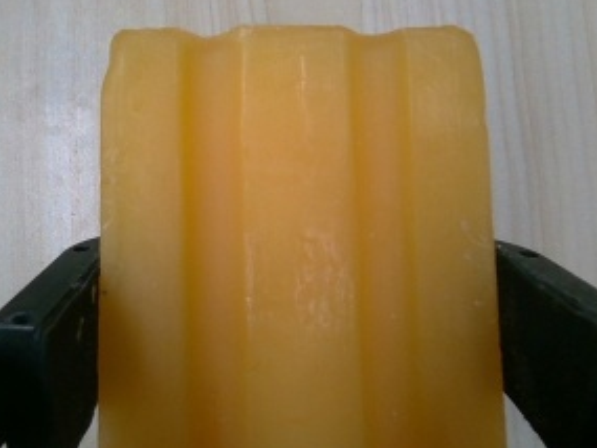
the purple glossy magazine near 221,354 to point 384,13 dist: no purple glossy magazine visible
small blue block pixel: not in the image
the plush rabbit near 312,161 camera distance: can't see any plush rabbit
